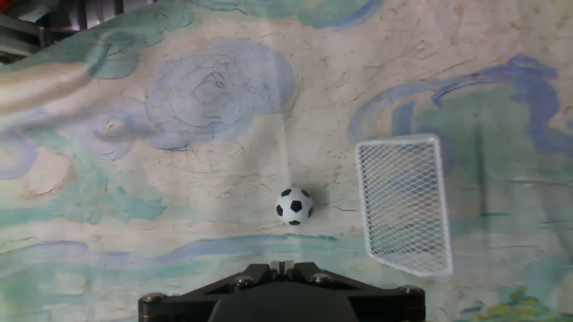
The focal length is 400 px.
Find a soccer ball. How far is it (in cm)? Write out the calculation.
Pixel: (295, 209)
Opposite edges: (276, 206), (312, 206)
Apparent size = 312 - 276 = 36 px
True size ≈ 3.2 cm
Distance from the camera = focal length × true size / apparent size = 400 × 3.2 / 36 = 35.6 cm
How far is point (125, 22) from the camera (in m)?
0.392
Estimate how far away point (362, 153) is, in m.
0.381
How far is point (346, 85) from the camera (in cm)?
38.4
